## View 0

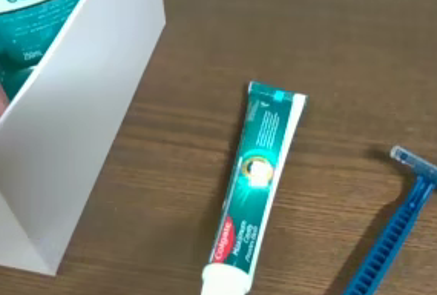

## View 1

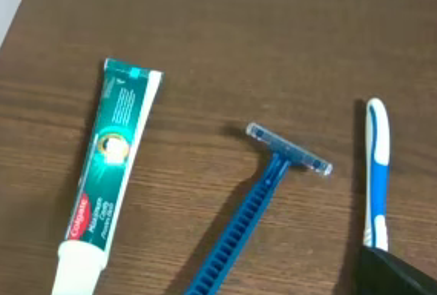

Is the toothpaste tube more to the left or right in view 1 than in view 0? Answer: left
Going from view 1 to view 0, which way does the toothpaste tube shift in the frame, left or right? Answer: right
